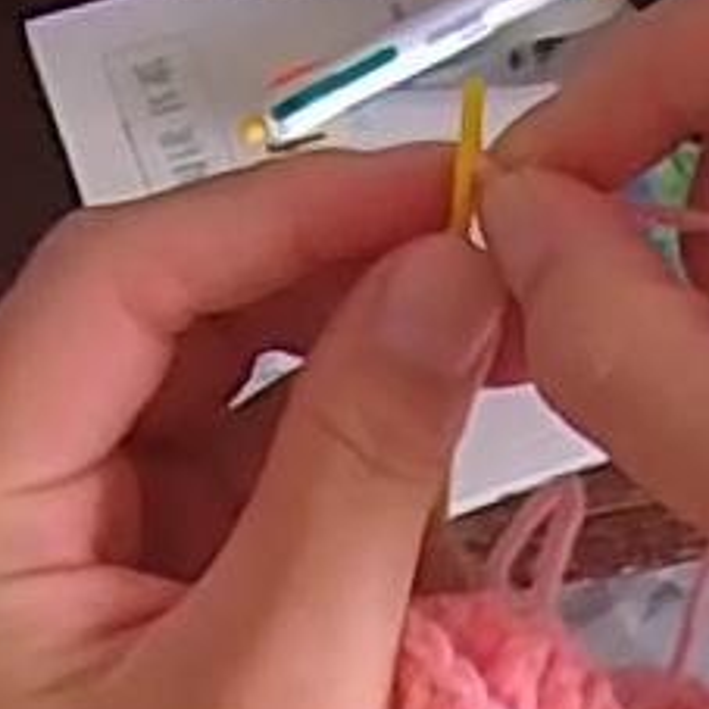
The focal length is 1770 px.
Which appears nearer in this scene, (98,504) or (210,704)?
(210,704)

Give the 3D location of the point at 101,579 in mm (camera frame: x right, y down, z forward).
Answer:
(-29, 26, 207)

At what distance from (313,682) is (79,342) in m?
0.048

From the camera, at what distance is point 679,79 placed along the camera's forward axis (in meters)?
0.192

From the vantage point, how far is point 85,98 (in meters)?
0.423

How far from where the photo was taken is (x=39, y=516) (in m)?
0.205

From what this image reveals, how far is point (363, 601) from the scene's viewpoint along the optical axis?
7.89 inches

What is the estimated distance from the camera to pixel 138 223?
20.9 centimetres

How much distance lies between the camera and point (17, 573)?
0.202 metres

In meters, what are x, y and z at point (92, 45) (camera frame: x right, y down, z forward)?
(-0.062, -0.073, 0.426)

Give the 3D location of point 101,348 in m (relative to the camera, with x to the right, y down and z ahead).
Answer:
(-0.029, -0.001, 0.208)

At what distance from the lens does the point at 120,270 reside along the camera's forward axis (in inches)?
8.16

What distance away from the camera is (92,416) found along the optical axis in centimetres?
20.8

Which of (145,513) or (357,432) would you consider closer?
(357,432)

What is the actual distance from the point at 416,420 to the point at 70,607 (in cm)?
4.5

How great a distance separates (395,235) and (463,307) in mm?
12

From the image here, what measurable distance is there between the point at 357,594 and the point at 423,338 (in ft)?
0.102

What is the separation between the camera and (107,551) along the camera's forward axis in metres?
0.214

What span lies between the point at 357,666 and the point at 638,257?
0.182 ft

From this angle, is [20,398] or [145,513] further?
[145,513]

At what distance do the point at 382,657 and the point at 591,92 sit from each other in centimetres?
6.8
